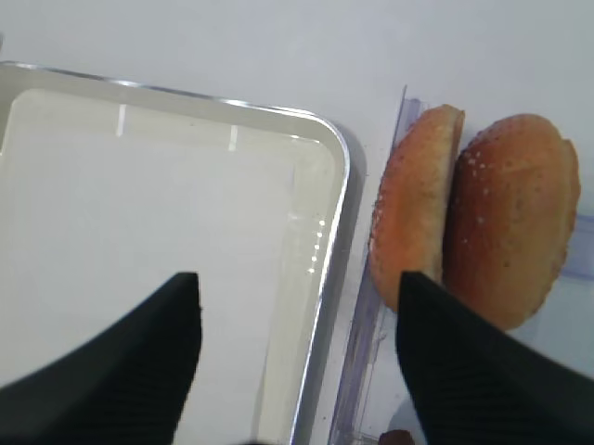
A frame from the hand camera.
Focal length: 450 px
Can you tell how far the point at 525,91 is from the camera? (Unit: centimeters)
Maybe 25.3 cm.
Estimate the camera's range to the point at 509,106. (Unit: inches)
10.0 in from the camera.
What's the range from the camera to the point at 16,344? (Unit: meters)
It's 0.305 m away.
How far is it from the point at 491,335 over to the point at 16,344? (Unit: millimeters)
Approximately 321 mm.
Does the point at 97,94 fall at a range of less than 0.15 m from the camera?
nope
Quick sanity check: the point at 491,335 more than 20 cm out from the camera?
nope
